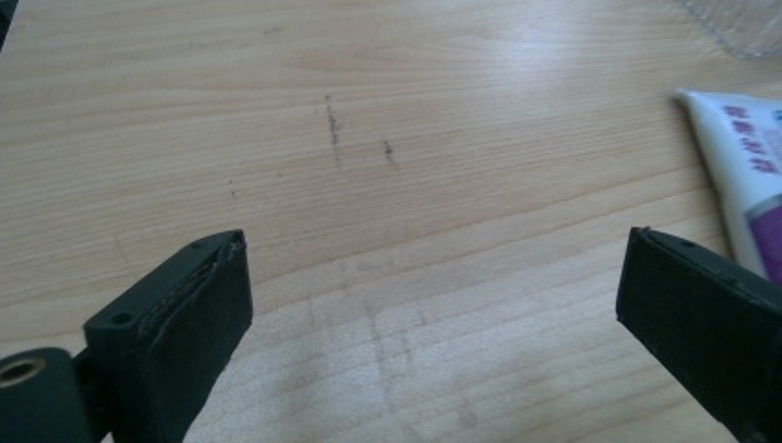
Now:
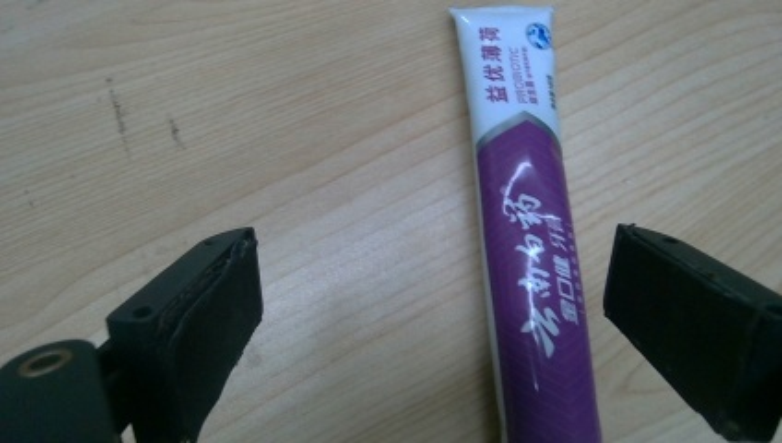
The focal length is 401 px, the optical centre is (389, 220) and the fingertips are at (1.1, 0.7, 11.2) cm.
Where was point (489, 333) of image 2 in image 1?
out of view
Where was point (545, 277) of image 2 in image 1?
out of view
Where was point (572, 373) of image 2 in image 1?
out of view
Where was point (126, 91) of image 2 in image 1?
[343, 109]
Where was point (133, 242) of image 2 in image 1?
[334, 252]
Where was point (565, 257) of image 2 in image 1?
out of view
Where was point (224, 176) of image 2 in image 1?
[438, 202]
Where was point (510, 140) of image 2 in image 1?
out of view
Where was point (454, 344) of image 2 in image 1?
out of view
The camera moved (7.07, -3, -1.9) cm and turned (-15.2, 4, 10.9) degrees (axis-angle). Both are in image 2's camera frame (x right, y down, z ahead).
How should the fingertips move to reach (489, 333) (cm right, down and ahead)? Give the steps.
Match in image 1: out of view, so can't triangulate
Depth by eye: about 13.7 cm
Right of the camera = (x - centre x) * depth / focal length = (489 - 389) * 13.7 / 401 = 3.4 cm
Down from the camera = (y - centre y) * depth / focal length = (333 - 220) * 13.7 / 401 = 3.9 cm
From the fingertips = (right, down, depth) - fingertips = (3.4, 3.9, 13.7) - (1.1, 0.7, 11.2) = (2.3, 3.2, 2.5) cm
Between the fingers? no
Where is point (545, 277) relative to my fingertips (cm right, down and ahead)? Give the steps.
Match in image 1: out of view, so can't triangulate
Depth by eye: about 12.9 cm
Right of the camera = (x - centre x) * depth / focal length = (545 - 389) * 12.9 / 401 = 5.0 cm
Down from the camera = (y - centre y) * depth / focal length = (277 - 220) * 12.9 / 401 = 1.8 cm
From the fingertips = (right, down, depth) - fingertips = (5.0, 1.8, 12.9) - (1.1, 0.7, 11.2) = (3.9, 1.1, 1.7) cm
Between the fingers? maybe
